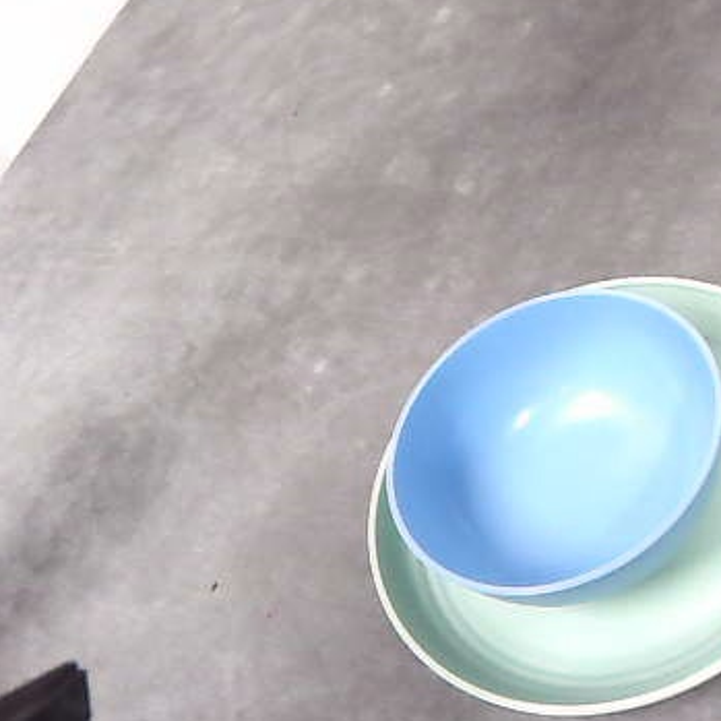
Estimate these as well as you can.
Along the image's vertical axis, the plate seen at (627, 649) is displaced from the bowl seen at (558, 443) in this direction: down.
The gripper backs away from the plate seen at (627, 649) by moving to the left.
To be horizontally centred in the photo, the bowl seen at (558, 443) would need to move left.
